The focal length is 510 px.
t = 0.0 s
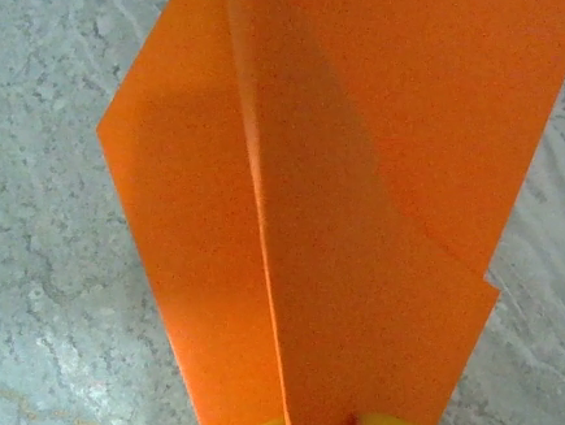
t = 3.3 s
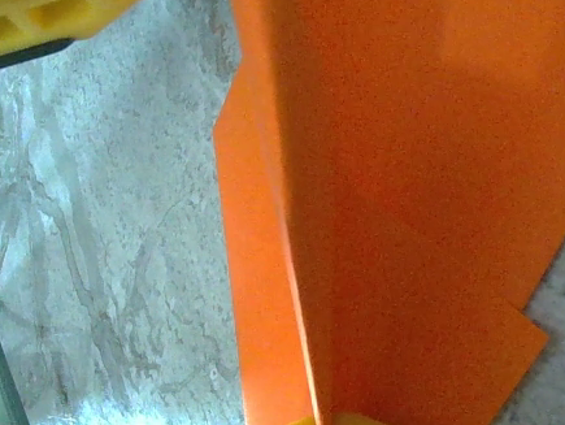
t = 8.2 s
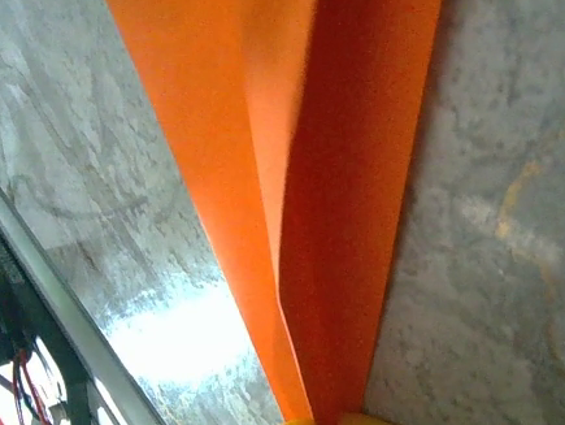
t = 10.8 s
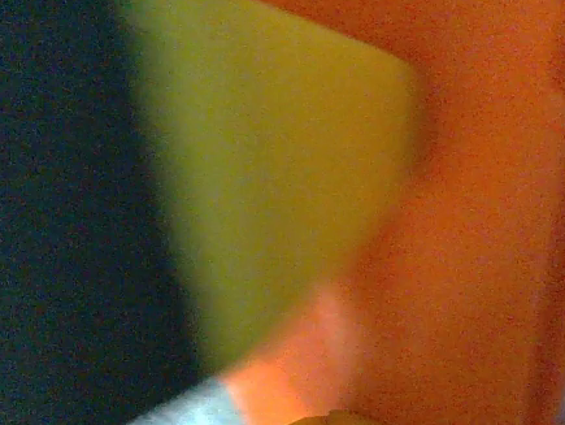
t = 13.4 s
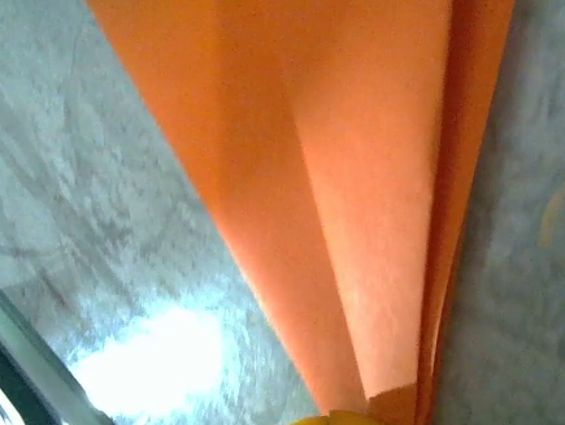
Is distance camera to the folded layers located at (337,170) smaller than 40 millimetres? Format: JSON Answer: {"estimate": false}
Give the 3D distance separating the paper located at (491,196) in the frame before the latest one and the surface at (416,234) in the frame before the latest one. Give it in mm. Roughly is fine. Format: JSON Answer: {"estimate_mm": 13}
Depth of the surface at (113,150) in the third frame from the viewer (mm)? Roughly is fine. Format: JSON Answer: {"estimate_mm": 149}
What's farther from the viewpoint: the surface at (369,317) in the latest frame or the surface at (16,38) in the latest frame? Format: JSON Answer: {"estimate": "surface at (16,38) in the latest frame"}
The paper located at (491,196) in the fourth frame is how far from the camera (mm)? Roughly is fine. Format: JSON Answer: {"estimate_mm": 62}
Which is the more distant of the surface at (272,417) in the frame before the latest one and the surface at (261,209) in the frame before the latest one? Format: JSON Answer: {"estimate": "surface at (272,417) in the frame before the latest one"}
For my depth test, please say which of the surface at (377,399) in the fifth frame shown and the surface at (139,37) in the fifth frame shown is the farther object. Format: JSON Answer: {"estimate": "surface at (139,37) in the fifth frame shown"}
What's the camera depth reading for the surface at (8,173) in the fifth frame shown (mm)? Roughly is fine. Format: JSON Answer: {"estimate_mm": 186}
